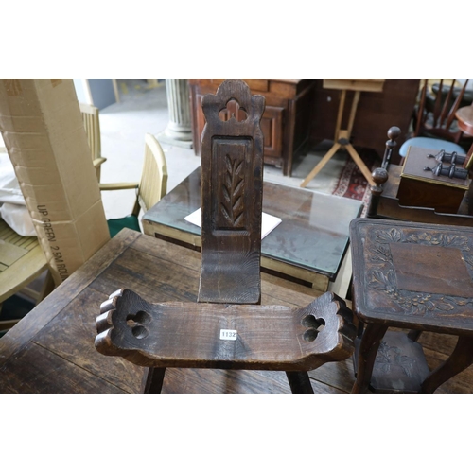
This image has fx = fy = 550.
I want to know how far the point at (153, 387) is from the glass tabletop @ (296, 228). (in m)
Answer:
Looks like 0.689 m.
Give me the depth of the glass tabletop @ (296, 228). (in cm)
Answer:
About 164.4 cm from the camera.
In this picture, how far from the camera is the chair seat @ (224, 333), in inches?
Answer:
Somewhere near 43.4 in.
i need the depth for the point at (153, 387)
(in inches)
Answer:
Roughly 46.0 in from the viewpoint.
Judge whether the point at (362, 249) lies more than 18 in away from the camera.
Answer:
yep
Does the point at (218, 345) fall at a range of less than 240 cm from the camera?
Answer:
yep
